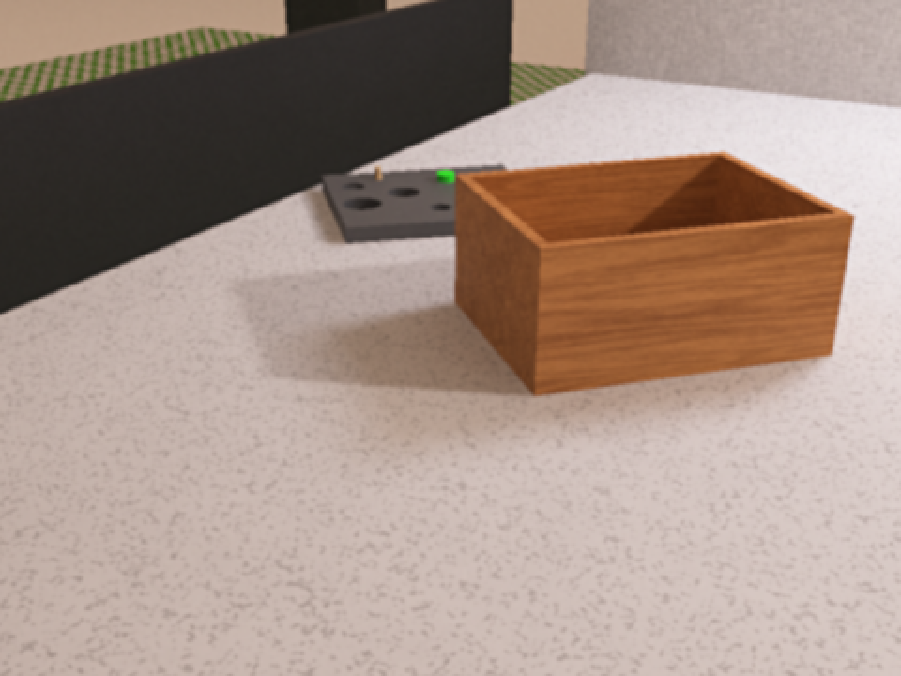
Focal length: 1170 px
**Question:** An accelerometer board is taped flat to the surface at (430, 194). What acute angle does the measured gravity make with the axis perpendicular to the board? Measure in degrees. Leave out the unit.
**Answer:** 0

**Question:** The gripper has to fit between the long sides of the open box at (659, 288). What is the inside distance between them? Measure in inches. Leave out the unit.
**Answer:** 6

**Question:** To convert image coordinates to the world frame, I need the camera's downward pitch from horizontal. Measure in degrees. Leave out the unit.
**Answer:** 24

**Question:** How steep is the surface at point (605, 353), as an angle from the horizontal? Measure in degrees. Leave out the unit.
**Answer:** 90

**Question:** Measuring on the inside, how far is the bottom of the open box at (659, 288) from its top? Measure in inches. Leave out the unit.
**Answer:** 3

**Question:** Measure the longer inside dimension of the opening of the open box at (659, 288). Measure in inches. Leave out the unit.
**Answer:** 7

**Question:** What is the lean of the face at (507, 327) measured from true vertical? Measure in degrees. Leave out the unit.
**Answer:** 0

